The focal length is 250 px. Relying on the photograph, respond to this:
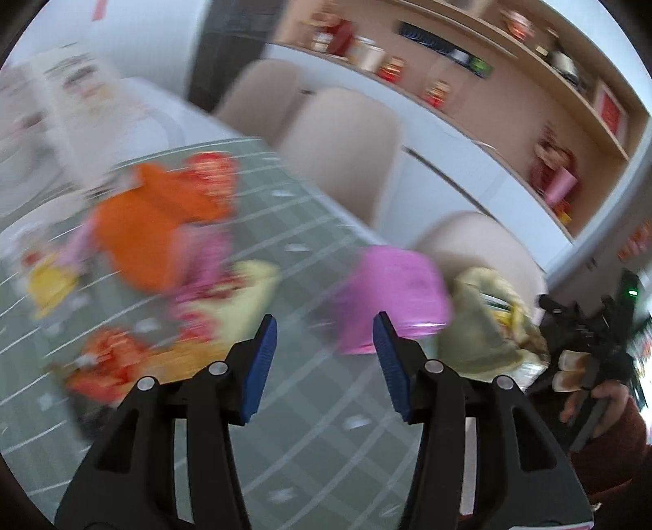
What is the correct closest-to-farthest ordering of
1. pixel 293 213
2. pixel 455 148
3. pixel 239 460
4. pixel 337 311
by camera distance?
pixel 239 460
pixel 337 311
pixel 293 213
pixel 455 148

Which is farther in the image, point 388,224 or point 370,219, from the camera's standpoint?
point 388,224

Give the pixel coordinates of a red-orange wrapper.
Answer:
[106, 367]

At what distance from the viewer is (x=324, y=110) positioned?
73.2cm

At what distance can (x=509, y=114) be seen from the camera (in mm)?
749

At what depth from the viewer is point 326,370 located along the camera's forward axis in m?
0.227

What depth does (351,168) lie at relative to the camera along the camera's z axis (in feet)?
2.766

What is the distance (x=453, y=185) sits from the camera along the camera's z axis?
84.4 centimetres

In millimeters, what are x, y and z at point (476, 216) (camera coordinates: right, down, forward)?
(264, -84, 377)

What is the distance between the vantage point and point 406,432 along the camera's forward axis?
0.684 ft

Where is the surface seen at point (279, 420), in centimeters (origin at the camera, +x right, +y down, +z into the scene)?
(-3.9, 13.2, 18.1)

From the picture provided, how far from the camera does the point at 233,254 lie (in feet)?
0.885

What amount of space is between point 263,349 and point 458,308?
323mm

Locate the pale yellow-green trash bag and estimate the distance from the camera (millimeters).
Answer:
[481, 326], 290 millimeters

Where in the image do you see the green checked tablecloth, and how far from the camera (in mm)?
[310, 428], 185 mm

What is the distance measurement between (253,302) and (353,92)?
32.31 inches

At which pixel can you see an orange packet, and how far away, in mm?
[151, 232], 188 mm

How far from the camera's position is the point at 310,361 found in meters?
0.228

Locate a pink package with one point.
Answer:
(391,298)

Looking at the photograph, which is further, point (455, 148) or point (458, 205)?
point (458, 205)

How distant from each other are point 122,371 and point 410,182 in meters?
1.031

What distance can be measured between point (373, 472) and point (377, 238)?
32.4 centimetres
